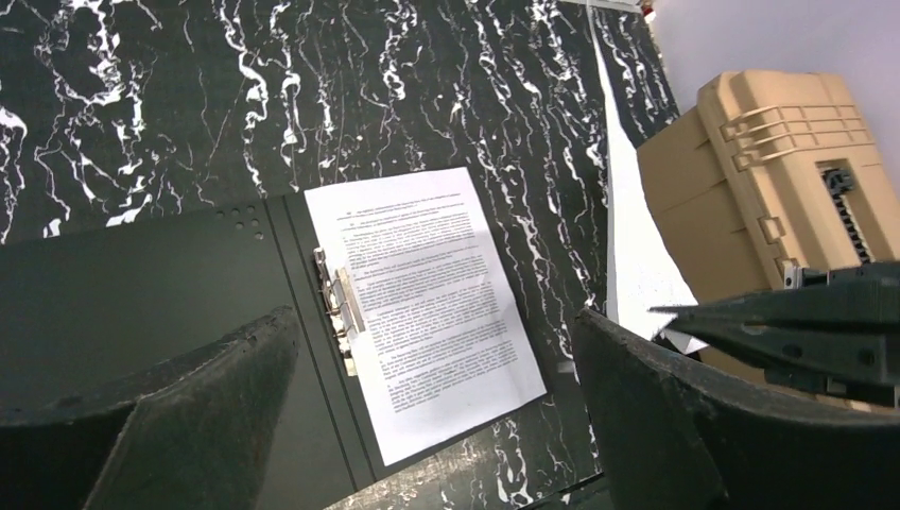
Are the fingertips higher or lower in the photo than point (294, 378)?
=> higher
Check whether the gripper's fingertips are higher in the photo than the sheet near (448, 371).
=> yes
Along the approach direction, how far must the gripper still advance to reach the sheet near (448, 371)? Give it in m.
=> 0.144
